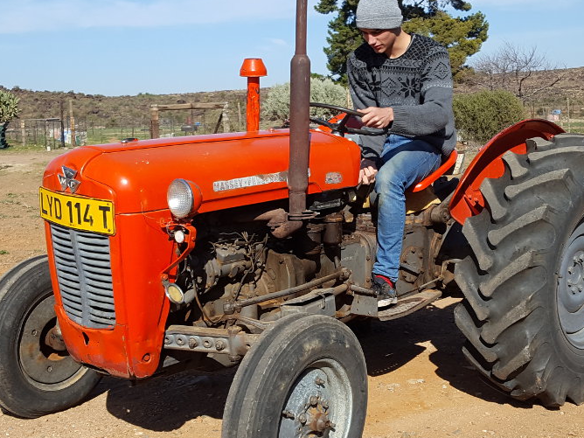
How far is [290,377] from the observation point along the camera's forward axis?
11.0 feet

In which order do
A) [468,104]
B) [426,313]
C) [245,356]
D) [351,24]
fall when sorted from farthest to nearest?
[351,24], [468,104], [426,313], [245,356]

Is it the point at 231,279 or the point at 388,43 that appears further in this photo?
the point at 388,43

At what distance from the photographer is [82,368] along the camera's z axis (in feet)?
15.6

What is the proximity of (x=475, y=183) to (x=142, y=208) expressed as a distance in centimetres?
223

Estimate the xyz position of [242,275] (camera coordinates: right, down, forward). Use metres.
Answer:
(-0.26, 0.30, 4.03)

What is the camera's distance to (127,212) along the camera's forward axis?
3.51m

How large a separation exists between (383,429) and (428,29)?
27652 mm

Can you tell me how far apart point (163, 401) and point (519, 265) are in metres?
2.35

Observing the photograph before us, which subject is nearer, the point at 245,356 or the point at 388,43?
the point at 245,356

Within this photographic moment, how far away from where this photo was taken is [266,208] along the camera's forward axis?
13.5ft

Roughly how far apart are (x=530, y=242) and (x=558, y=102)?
53483mm

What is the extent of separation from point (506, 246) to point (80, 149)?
2.28 m

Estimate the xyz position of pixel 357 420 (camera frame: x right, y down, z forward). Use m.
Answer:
(0.32, 0.98, 3.72)

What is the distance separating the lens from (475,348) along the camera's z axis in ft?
13.9

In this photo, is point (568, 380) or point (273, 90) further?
point (273, 90)

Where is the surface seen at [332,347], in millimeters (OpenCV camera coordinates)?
(191, 604, 3577)

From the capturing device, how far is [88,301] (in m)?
3.77

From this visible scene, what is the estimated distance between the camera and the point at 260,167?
4.00 m

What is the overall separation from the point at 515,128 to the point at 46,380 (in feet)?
10.6

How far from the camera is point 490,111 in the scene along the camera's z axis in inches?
921

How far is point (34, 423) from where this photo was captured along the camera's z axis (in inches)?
179

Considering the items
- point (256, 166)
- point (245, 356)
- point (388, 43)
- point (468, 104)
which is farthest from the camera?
point (468, 104)
